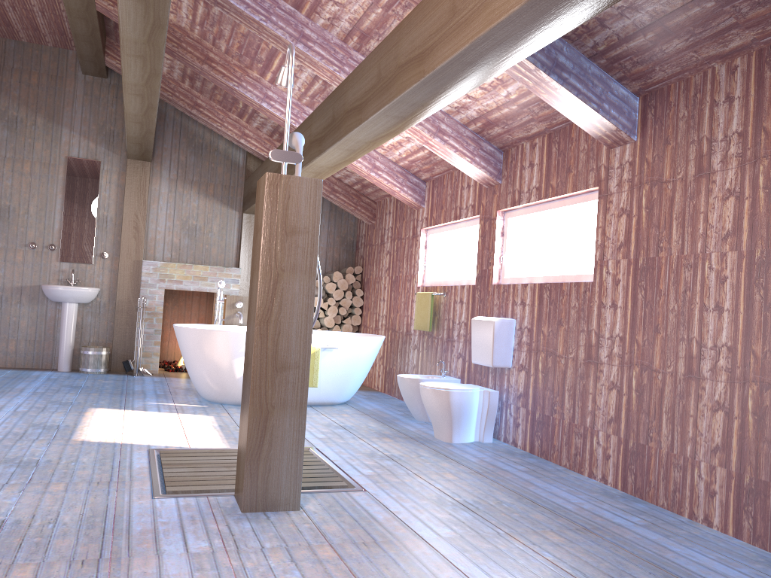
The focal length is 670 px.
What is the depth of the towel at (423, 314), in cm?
627.1
